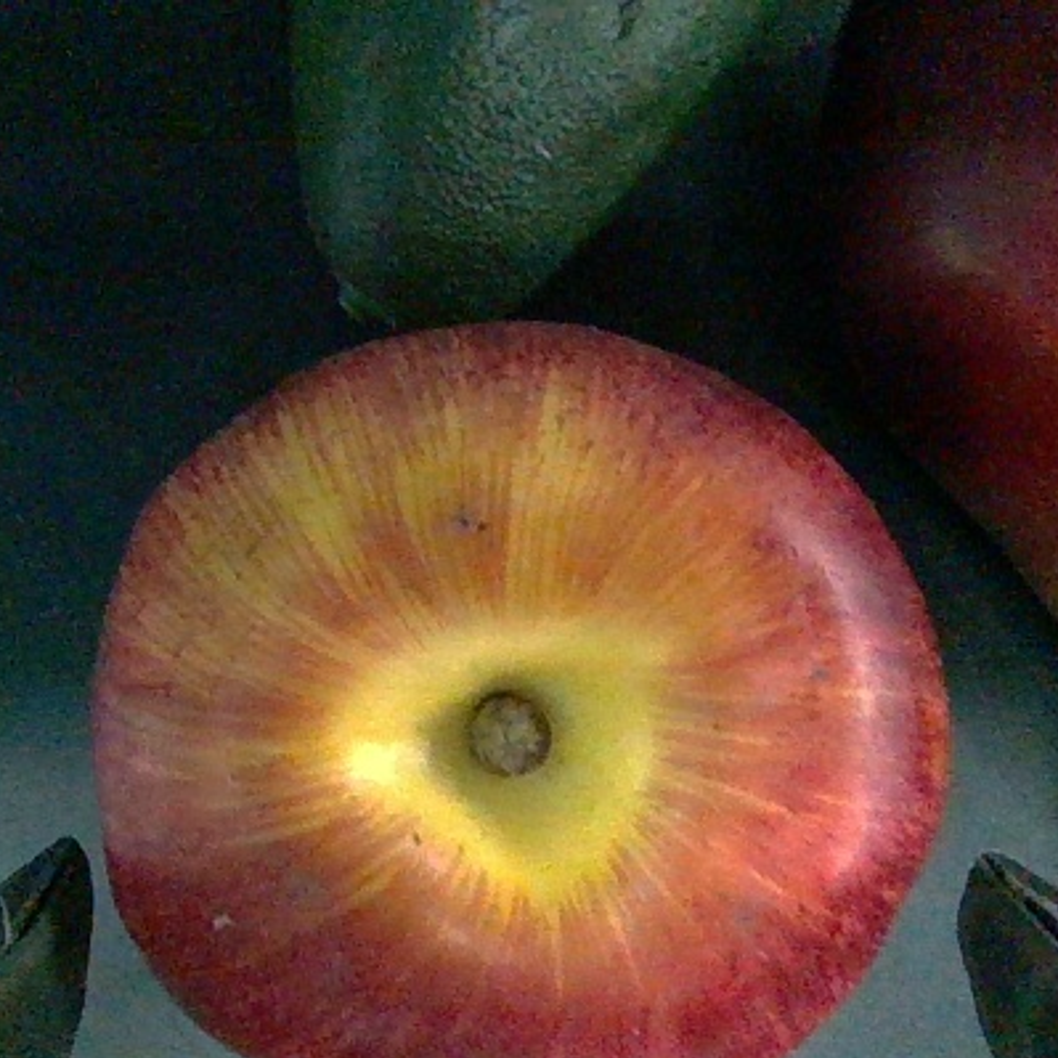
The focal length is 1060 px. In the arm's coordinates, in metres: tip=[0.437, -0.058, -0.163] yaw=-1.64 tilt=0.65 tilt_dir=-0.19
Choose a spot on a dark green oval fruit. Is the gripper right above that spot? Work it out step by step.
Dark green oval fruit: pixel (491, 133)
Going straight down, the gripper lands at: (520, 886)
Gap right in the picture ~ -0.005 m
Gap up in the picture ~ 0.074 m
Picture right, in the arm's axes = (cos(yaw), sin(yaw)) = (cos(-1.64), sin(-1.64)) = (-0.069, -0.998)
Picture up, in the arm's axes = (-sin(yaw), cos(yaw)) = (0.998, -0.069)
Move = gap right * picture right + gap up * picture up = -0.005 * (-0.069, -0.998) + 0.074 * (0.998, -0.069) = (0.074, 0.000) m
Target = tip + move = (0.437, -0.058) + (0.074, 0.000) = (0.511, -0.058) m
Distance to move = sqrt(0.074**2 + 0.000**2) = 0.074 m
Lined up (within 0.02 m)? 0.074 >= 0.02, so no
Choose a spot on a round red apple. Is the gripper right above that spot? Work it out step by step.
Round red apple: pixel (518, 733)
Going straight down, the gripper lands at: (520, 886)
Gap right in the picture ~ -0.004 m
Gap up in the picture ~ 0.014 m
Picture right, in the arm's axes = (cos(yaw), sin(yaw)) = (cos(-1.64), sin(-1.64)) = (-0.069, -0.998)
Picture up, in the arm's axes = (-sin(yaw), cos(yaw)) = (0.998, -0.069)
Move = gap right * picture right + gap up * picture up = -0.004 * (-0.069, -0.998) + 0.014 * (0.998, -0.069) = (0.014, 0.003) m
Target = tip + move = (0.437, -0.058) + (0.014, 0.003) = (0.451, -0.055) m
Distance to move = sqrt(0.014**2 + 0.003**2) = 0.014 m
Lined up (within 0.02 m)? 0.014 < 0.02, so yes
